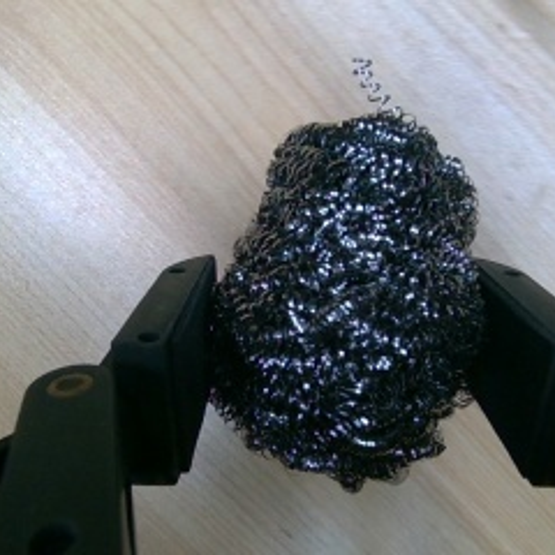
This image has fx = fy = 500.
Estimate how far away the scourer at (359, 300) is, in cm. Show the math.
True span ≈ 6.1 cm
Opposite edges: (288, 466), (432, 135)
Apparent span = √((432 - 288)² + (466 - 135)²) = 361 px
Distance = focal length · true span / apparent span = 500 · 6.1 / 361 = 8.4 cm
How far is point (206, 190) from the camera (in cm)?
13.9
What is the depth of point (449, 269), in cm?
8.3
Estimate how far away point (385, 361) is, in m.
0.076
